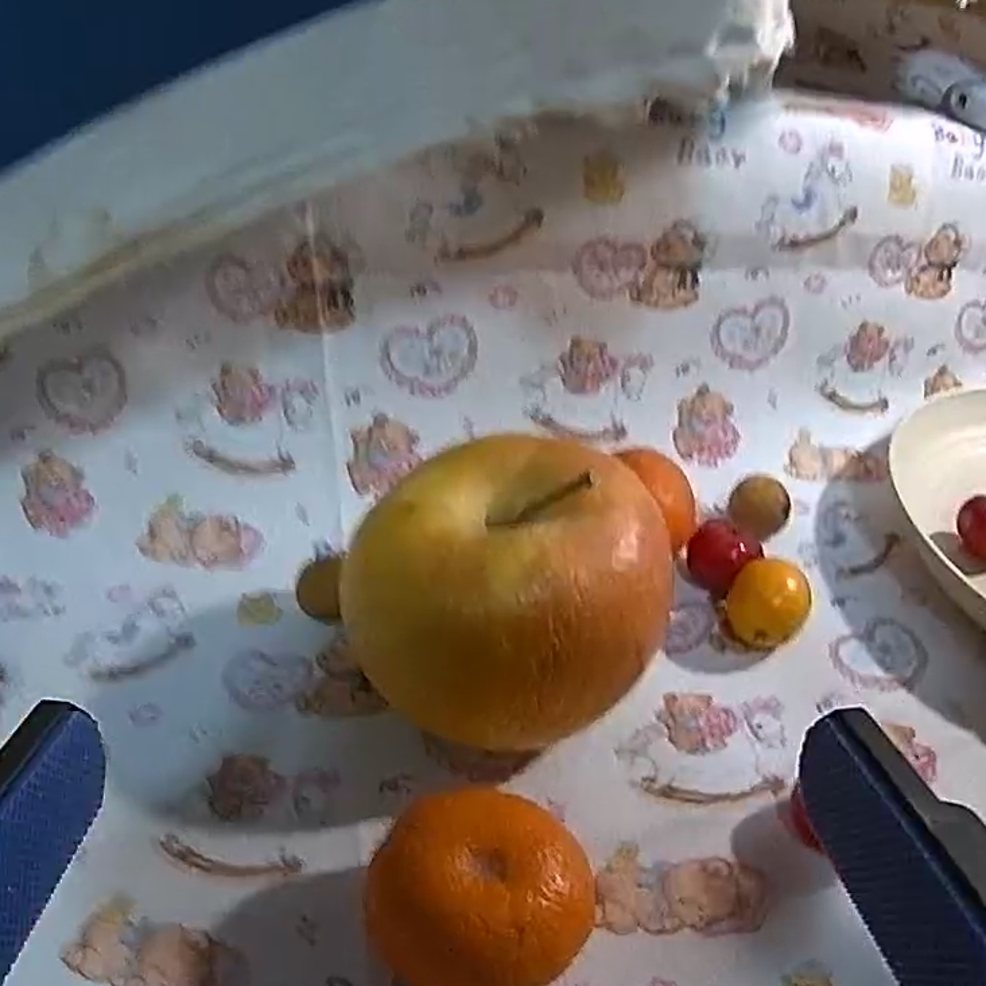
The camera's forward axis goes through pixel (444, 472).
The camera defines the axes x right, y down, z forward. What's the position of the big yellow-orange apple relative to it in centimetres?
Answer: (1.4, 2.7, 18.2)
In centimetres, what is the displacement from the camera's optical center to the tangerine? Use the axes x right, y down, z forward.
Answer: (0.7, 8.4, 14.8)
